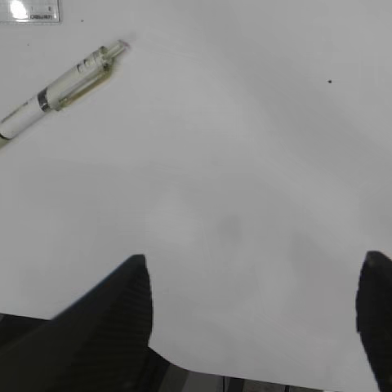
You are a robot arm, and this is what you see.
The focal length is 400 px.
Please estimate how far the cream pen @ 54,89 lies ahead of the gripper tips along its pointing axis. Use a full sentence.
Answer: Ignoring sideways offset, the cream pen @ 54,89 is ahead of the fingertips along the gripper's pointing direction by 14.7 cm.
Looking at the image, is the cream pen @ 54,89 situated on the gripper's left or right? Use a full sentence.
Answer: To line up with the cream pen @ 54,89, the gripper must shift left.
